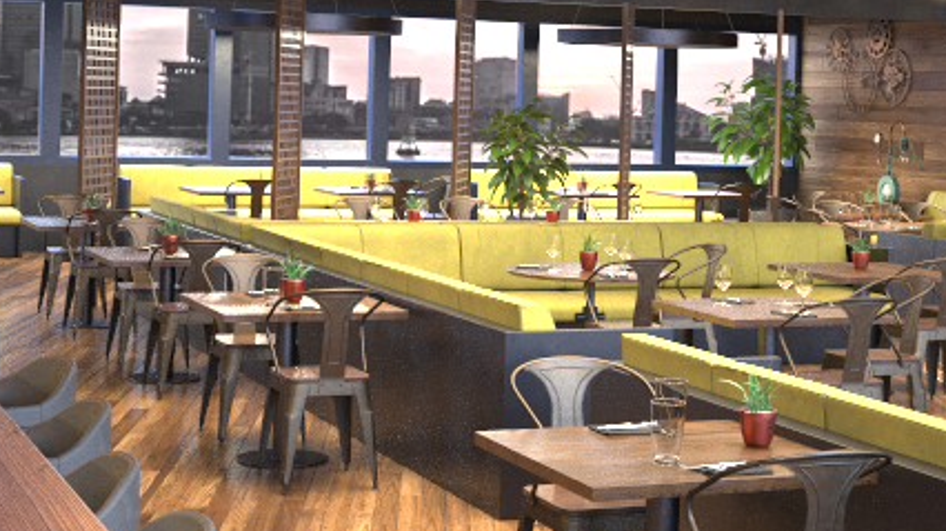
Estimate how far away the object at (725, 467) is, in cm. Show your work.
Edge pixels: (689, 471), (768, 465)
Actual span ≈ 22.4 cm
Span in the image = √((768 - 689)² + (471 - 465)²) = 79 px
Focal length ≈ 1970 px
Depth = focal length × actual span / span in the image = 1970 × 22.4 / 79 = 558.6 cm
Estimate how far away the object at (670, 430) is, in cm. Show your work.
Edge pixels: (668, 396), (670, 465)
Actual span ≈ 19.6 cm
Span in the image = √((670 - 668)² + (465 - 396)²) = 69 px
Depth = focal length × actual span / span in the image = 1970 × 19.6 / 69 = 559.6 cm
